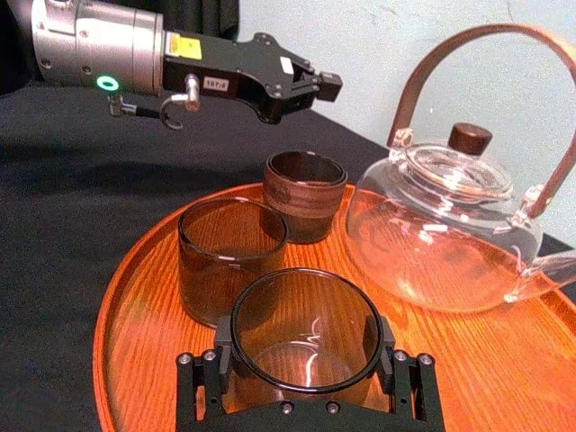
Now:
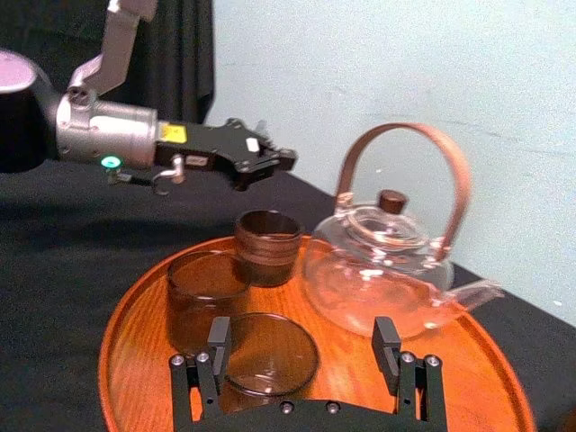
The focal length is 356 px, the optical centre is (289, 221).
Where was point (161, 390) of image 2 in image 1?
[172, 370]
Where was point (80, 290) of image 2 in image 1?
[82, 242]
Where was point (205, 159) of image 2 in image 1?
[227, 82]
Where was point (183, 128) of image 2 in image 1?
[198, 41]
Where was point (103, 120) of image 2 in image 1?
[93, 23]
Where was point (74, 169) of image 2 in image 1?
[83, 107]
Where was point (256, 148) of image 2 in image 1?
[290, 70]
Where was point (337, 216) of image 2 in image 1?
[391, 158]
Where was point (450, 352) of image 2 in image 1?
[533, 333]
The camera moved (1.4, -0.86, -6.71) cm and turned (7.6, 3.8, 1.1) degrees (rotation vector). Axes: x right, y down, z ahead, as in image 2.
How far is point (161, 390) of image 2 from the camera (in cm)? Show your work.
In image 1: (172, 370)
Lens distortion: small
Corrected for the turn = (172, 370) rotated by (-7.6, -3.8, -1.1) degrees = (140, 437)
Shift in y = 437 - 390 = 47 px
Pixels from centre = 437 - 221 = 216 px
Depth = (focal length · move down - pixels from centre · move ahead) / shift = (356 · (-0.86) - 216 · (-6.71)) / 47 = (-306.16 - (-1449.36)) / 47 = 1143.2 / 47 = 24.3 cm
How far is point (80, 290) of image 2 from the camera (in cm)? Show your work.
In image 1: (82, 242)
Lens distortion: small
Corrected for the turn = (82, 242) rotated by (-7.6, -3.8, -1.1) degrees = (46, 297)
Shift in x = 46 - 80 = -34 px
Pixels from centre = 46 - 289 = -243 px
Depth = (focal length · move right - pixels from centre · move ahead) / shift = (356 · 1.4 - (-243) · (-6.71)) / (-34) = (498.4 - 1630.53) / (-34) = -1132.13 / (-34) = 33.3 cm
